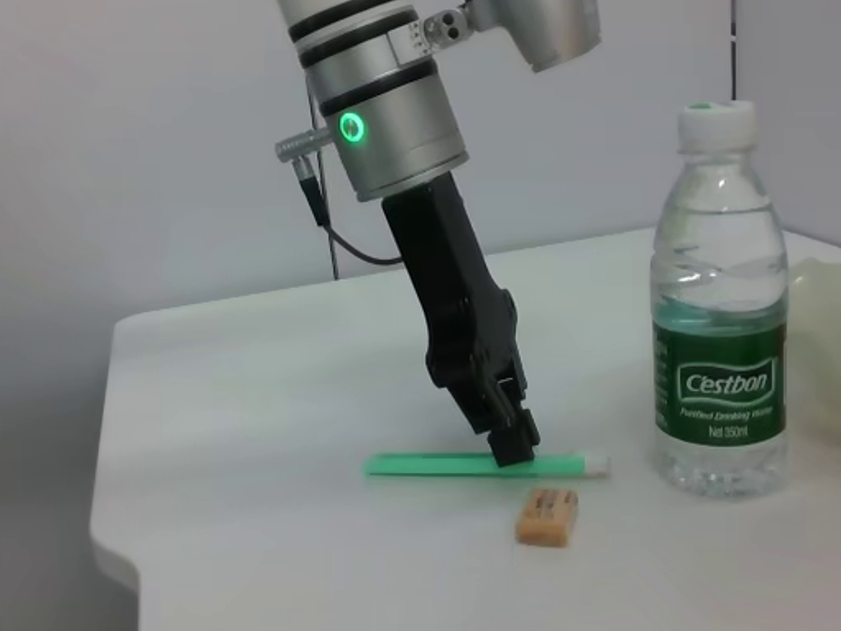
1. Distance of the eraser at (x=551, y=515) from the lens (millimeters)? Number only.
441
2. Which is further off, the knife at (x=422, y=464) or the bottle at (x=720, y=313)?
knife
3. the eraser at (x=551, y=515), width
[millimeters] Number only.
25
4. How wide do my fingers need to spread to hold the bottle at (x=720, y=313) (millimeters)? Number only.
59
5. How big is the bottle at (x=720, y=313) along its longest side (millimeters)? Number only.
178
